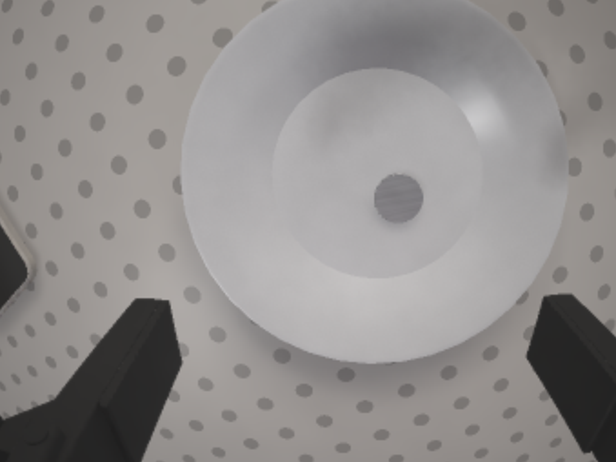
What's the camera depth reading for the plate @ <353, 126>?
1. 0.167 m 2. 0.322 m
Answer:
1
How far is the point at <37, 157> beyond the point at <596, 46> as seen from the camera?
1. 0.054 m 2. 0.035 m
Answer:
2
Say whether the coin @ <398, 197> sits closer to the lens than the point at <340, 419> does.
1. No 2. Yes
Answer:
2
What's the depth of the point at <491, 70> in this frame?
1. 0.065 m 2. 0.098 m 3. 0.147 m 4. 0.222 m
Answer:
3
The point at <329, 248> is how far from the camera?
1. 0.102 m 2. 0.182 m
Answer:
2
